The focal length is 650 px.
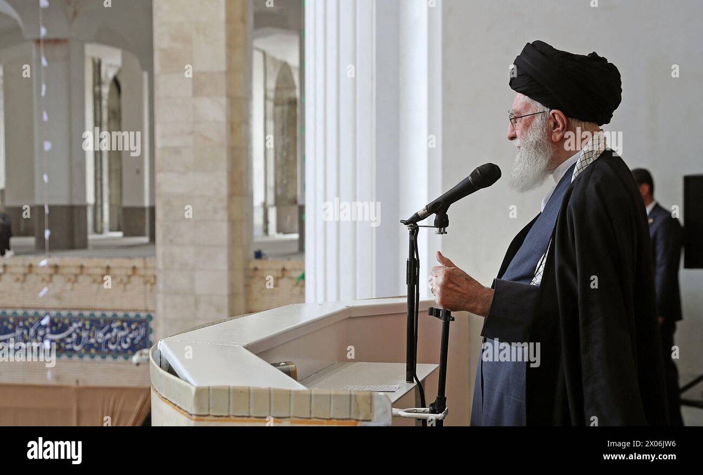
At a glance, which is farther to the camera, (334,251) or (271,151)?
(271,151)

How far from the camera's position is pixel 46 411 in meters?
6.46

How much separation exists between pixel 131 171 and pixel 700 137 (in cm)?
557

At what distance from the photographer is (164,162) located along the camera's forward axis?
19.9ft

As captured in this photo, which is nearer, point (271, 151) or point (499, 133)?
point (499, 133)

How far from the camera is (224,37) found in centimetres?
595

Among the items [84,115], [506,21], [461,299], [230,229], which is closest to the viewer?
[461,299]

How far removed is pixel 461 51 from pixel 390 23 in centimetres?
41

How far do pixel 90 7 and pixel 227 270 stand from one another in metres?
3.46

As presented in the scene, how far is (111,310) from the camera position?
6418mm

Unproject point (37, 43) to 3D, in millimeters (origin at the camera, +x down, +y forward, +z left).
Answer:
(-2151, 7191, 3480)

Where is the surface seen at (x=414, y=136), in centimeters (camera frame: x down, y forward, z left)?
(-44, 281, -27)

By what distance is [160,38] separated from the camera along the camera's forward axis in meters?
6.01

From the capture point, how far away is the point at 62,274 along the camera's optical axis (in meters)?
6.59

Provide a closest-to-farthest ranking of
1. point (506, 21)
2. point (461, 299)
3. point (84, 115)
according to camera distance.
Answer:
point (461, 299)
point (506, 21)
point (84, 115)

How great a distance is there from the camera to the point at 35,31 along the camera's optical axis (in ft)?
23.6

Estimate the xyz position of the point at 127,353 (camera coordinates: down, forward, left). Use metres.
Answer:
(1.13, 6.36, 2.19)

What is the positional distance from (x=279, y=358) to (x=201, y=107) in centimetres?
495

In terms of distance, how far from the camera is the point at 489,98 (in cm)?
263

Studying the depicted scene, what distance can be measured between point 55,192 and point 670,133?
6321 mm

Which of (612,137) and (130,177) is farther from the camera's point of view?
(130,177)

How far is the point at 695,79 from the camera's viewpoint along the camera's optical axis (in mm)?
3023

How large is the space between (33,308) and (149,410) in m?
2.05
